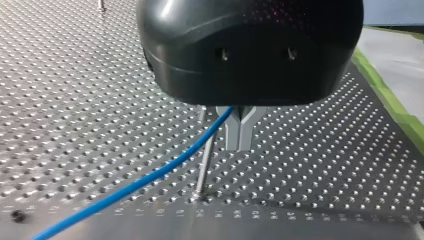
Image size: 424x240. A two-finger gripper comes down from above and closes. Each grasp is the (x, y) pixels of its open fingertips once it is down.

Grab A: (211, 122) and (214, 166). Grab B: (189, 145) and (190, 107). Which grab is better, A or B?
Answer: A

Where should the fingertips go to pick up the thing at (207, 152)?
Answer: [[209, 118], [220, 170]]

